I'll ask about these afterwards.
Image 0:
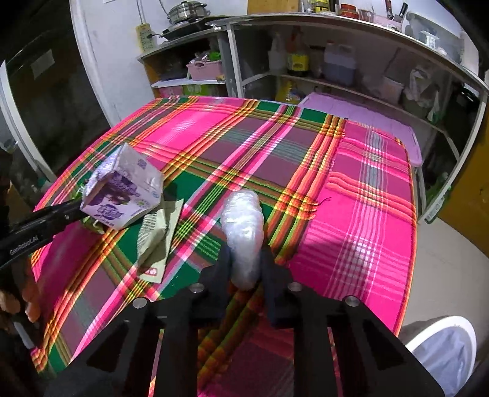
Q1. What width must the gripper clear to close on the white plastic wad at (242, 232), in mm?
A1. 24

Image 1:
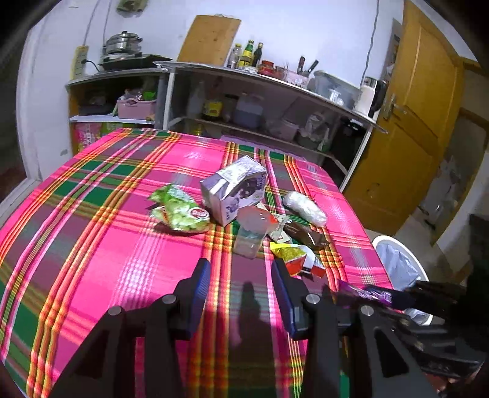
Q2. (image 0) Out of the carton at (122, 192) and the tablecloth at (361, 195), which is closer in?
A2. carton

